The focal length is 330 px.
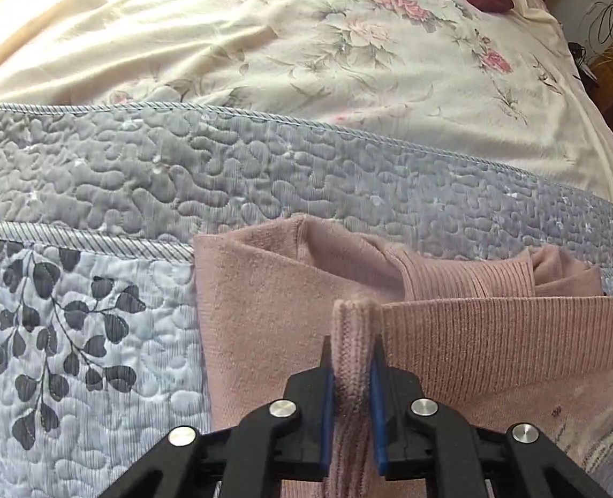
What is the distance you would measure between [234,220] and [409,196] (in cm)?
19.9

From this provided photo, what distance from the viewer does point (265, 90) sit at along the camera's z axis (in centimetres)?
33.9

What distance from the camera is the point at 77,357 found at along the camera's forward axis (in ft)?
0.636

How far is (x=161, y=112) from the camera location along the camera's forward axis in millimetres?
291

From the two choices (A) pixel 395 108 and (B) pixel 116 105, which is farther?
(A) pixel 395 108

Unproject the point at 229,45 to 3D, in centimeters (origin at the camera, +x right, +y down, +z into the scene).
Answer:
(-10.5, -25.3, 34.8)

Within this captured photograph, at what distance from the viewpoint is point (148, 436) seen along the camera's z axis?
19.0 cm

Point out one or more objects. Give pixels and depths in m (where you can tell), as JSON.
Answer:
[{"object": "dusty-pink knitted sweater", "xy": [266, 324], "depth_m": 0.236}, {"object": "grey-blue quilted bedspread", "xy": [57, 335]}, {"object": "cream floral bed sheet", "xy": [298, 40], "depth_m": 0.408}]

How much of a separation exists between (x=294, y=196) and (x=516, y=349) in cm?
23.5

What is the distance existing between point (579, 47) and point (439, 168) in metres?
1.653

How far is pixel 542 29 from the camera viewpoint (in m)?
0.763

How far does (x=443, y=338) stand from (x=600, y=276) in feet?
1.283

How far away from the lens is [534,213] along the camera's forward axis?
15.06 inches

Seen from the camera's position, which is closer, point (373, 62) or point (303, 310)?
point (303, 310)

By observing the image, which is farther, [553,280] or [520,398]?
[553,280]

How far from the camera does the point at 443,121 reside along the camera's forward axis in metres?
0.404

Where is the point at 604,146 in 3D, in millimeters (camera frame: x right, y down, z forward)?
(802, -298, 589)

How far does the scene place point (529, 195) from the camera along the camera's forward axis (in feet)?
1.293
